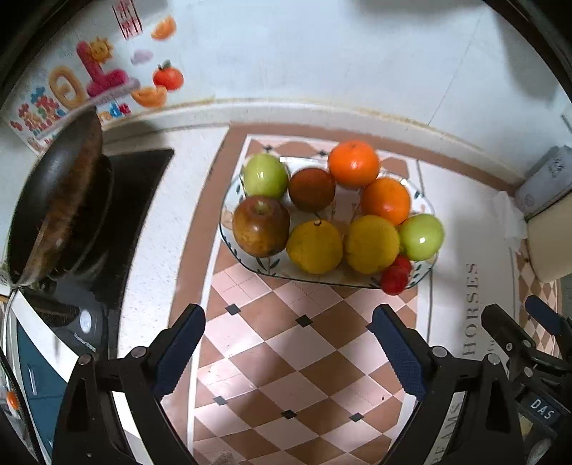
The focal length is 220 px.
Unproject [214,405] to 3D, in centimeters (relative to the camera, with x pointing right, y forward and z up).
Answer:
(-8.9, 20.3, -20.0)

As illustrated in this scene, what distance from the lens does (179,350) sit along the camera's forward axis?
0.079m

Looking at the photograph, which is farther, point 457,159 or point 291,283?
point 457,159

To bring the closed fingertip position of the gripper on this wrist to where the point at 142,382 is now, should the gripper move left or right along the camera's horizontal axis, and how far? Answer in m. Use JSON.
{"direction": "left", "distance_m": 0.049}

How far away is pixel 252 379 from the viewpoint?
21.6 cm

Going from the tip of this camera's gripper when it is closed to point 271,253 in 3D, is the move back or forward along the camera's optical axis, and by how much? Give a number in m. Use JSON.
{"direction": "forward", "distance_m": 0.096}

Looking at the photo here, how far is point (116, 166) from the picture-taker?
0.326 metres

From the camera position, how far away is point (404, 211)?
8.91 inches

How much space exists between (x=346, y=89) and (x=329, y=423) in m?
0.454

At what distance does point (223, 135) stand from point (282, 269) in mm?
256

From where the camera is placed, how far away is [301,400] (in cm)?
20.6

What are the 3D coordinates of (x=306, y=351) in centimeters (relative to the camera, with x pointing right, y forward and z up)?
(2.1, 22.7, -12.3)

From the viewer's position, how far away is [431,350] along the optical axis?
0.216 feet

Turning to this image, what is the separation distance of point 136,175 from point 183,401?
371 millimetres

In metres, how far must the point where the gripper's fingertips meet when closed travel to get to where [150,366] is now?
0.087

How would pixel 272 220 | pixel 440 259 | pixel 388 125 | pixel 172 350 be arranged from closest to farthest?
pixel 172 350 → pixel 272 220 → pixel 440 259 → pixel 388 125

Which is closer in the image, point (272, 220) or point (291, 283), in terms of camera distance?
point (272, 220)

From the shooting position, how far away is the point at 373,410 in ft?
0.644

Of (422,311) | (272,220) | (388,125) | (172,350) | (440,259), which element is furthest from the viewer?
(388,125)

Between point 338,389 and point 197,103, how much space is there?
1.580 ft

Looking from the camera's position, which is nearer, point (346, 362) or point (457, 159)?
point (346, 362)

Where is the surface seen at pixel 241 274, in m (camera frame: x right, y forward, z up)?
(-0.055, 0.257, -0.038)

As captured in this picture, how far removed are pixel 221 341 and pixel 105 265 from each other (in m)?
0.229

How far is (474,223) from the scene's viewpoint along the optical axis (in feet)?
0.891

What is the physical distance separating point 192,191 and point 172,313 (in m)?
0.177

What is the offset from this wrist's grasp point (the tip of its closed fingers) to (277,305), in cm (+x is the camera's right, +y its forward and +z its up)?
(-1.1, 11.4, -3.7)

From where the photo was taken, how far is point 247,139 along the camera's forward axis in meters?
0.328
